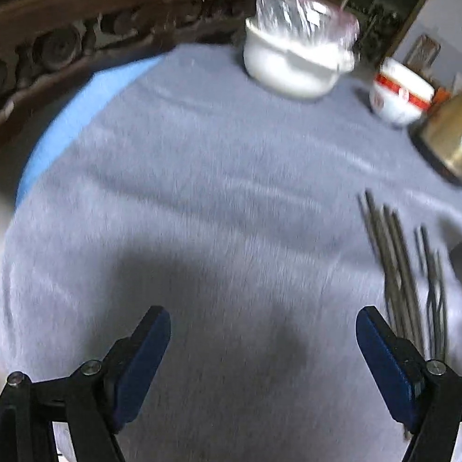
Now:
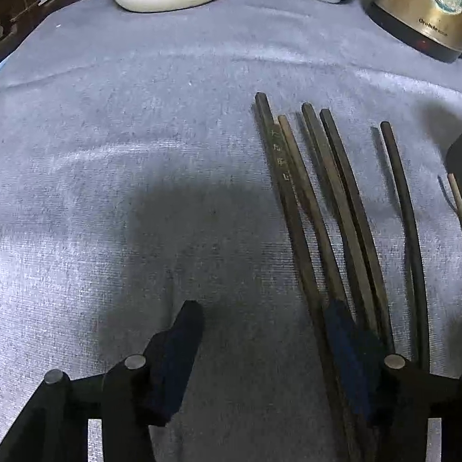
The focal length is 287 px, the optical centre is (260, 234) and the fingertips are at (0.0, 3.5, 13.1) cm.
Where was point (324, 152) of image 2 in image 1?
[395, 237]
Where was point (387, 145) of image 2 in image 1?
[424, 239]
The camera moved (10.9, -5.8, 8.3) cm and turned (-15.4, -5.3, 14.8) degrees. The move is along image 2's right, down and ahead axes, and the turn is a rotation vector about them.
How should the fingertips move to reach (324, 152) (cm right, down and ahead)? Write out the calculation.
Same point in image 1: (395, 237)
Lens distortion: too large to triangulate
Depth by eye ≈ 16.2 cm
Right of the camera ≈ 3.8 cm
Down from the camera ≈ -4.8 cm
From the fingertips = (right, down, depth) - fingertips = (3.8, -4.8, 16.2) - (0.0, 3.5, 13.1) = (3.8, -8.3, 3.1) cm
Would the fingertips close on that exact spot? no
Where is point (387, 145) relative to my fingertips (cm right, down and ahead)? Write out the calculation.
Same point in image 1: (424, 239)
Lens distortion: too large to triangulate
Depth by eye ≈ 16.8 cm
Right of the camera ≈ 8.4 cm
Down from the camera ≈ -5.8 cm
From the fingertips = (right, down, depth) - fingertips = (8.4, -5.8, 16.8) - (0.0, 3.5, 13.1) = (8.4, -9.3, 3.7) cm
Would the fingertips close on that exact spot? no
